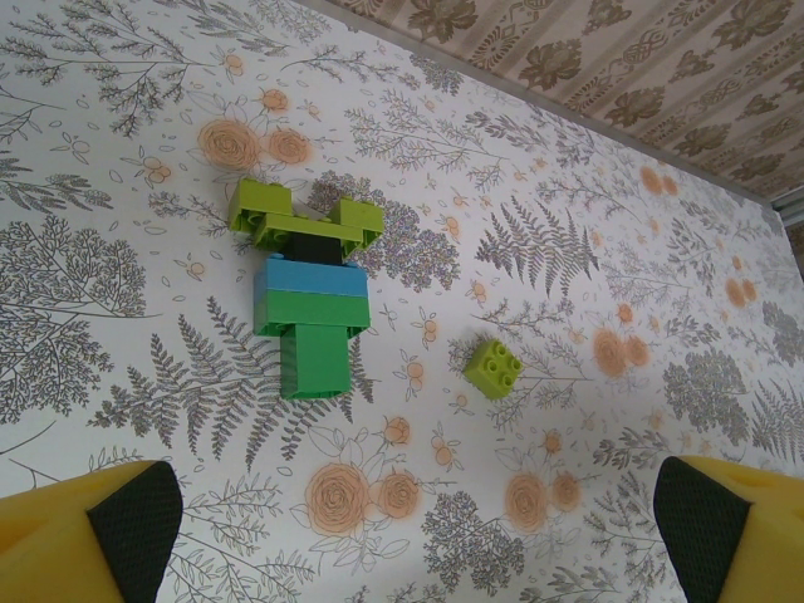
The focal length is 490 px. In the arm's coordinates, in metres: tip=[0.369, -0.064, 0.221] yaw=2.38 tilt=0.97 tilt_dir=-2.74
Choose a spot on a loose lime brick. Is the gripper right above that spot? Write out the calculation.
Loose lime brick: pixel (493, 367)
Where the gripper would land: (220, 503)
Error right in the picture ≈ 0.173 m
Error up in the picture ≈ 0.091 m
Picture right, in the arm's axes = (cos(yaw), sin(yaw)) = (cos(2.38), sin(2.38)) = (-0.724, 0.690)
Picture up, in the arm's axes = (-sin(yaw), cos(yaw)) = (-0.690, -0.724)
Move = error right * picture right + error up * picture up = 0.173 * (-0.724, 0.690) + 0.091 * (-0.690, -0.724) = (-0.188, 0.053) m
New position = tip + move = (0.369, -0.064) + (-0.188, 0.053) = (0.181, -0.011) m
Distance to move = sqrt((-0.188)^2 + 0.053^2) = 0.195 m
Lined up (within 0.02 m)? 0.195 >= 0.02, so no
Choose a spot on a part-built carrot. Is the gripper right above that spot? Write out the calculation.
Part-built carrot: pixel (309, 292)
Where the gripper would land: (220, 503)
Error right in the picture ≈ 0.028 m
Error up in the picture ≈ 0.114 m
Picture right, in the arm's axes = (cos(yaw), sin(yaw)) = (cos(2.38), sin(2.38)) = (-0.724, 0.690)
Picture up, in the arm's axes = (-sin(yaw), cos(yaw)) = (-0.690, -0.724)
Move = error right * picture right + error up * picture up = 0.028 * (-0.724, 0.690) + 0.114 * (-0.690, -0.724) = (-0.099, -0.063) m
New position = tip + move = (0.369, -0.064) + (-0.099, -0.063) = (0.270, -0.127) m
Distance to move = sqrt((-0.099)^2 + (-0.063)^2) = 0.117 m
Lined up (within 0.02 m)? 0.117 >= 0.02, so no
